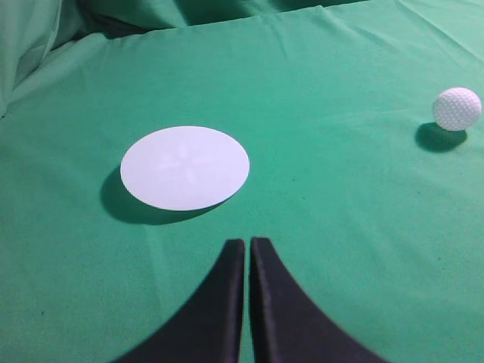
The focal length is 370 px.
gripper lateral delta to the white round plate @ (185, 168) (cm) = 5.6 left
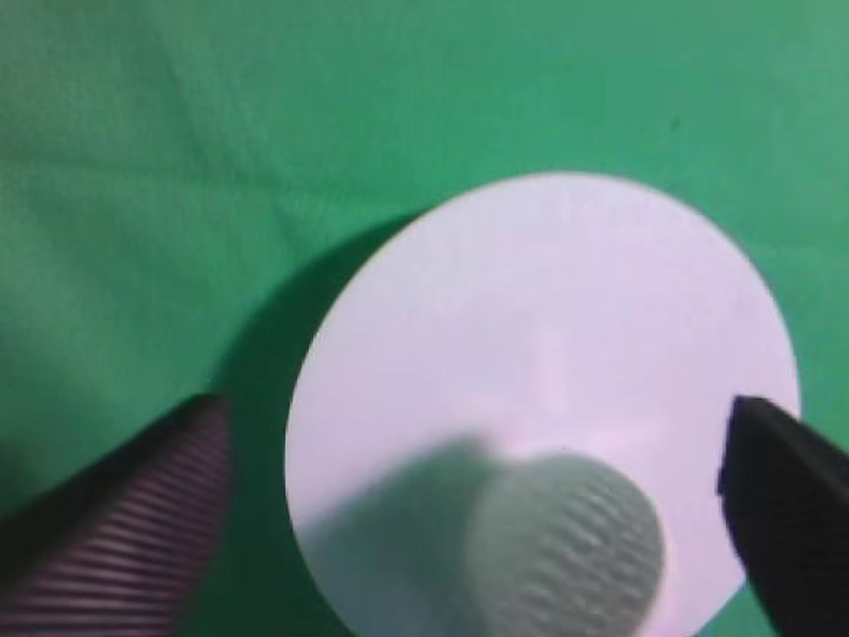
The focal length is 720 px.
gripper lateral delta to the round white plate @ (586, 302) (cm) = 2.4 right
